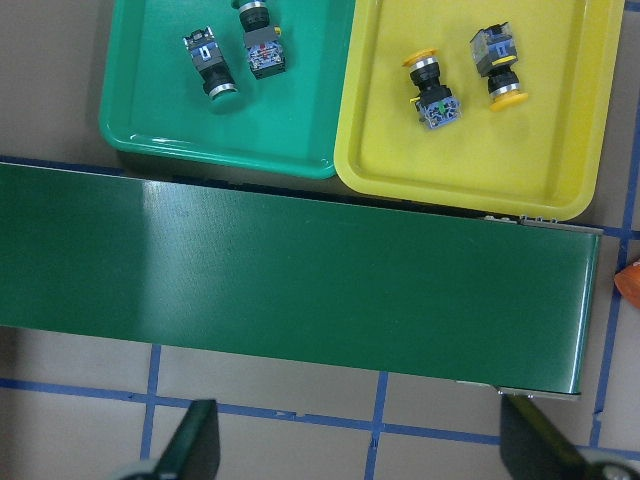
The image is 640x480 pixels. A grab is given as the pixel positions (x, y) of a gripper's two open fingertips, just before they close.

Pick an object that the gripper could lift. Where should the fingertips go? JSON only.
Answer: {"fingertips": [[193, 81], [237, 62]]}

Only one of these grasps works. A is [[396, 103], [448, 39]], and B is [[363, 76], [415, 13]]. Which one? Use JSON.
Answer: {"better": "A", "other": "misses"}

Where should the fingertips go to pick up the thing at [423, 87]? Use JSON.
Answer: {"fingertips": [[404, 100], [444, 80]]}

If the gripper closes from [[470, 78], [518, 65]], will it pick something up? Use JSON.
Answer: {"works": true}

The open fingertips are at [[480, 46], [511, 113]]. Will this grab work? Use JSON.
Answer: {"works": false, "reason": "finger_hits_object"}

